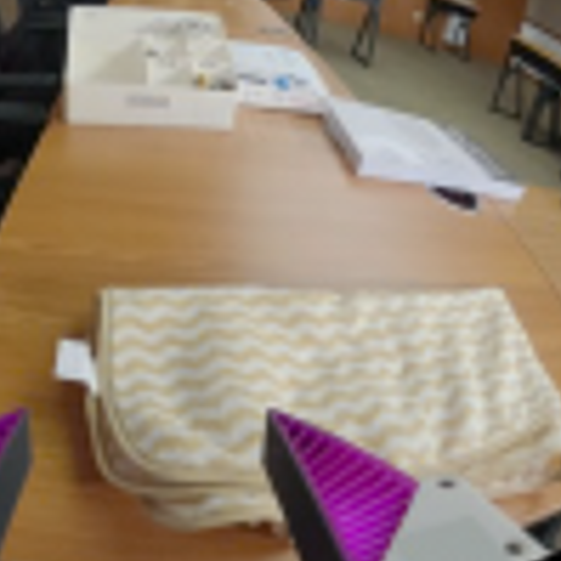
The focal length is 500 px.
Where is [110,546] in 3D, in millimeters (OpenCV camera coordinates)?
(-78, 141, 220)

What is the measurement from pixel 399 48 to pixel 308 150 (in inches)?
218.96

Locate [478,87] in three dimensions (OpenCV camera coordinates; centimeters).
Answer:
(232.1, -200.2, 490.1)

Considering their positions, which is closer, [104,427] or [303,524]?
[303,524]

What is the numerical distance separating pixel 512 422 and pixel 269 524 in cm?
19.1

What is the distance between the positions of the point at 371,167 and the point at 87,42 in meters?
0.40

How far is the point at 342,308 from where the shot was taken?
36.8 cm

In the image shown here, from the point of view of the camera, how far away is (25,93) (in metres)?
0.95

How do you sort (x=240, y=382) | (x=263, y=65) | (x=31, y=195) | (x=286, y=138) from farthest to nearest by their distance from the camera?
1. (x=263, y=65)
2. (x=286, y=138)
3. (x=31, y=195)
4. (x=240, y=382)

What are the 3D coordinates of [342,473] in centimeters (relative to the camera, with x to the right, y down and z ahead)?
(1.8, 4.8, 11.7)

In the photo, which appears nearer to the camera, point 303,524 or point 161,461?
point 303,524

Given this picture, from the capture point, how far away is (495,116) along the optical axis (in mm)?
4149

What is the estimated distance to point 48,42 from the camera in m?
1.41

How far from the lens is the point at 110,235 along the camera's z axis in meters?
0.40

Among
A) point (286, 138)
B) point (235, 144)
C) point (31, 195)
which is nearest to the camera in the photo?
point (31, 195)

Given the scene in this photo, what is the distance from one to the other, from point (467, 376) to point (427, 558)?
28.7 cm

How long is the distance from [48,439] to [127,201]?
25.7 cm

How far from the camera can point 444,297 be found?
1.341ft

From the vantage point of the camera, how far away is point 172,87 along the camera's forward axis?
0.55 meters

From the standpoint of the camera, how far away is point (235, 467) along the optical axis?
23.4 cm

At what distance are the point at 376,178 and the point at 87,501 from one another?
0.50m

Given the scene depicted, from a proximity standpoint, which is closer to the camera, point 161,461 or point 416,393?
point 161,461

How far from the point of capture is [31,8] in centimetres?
154.7
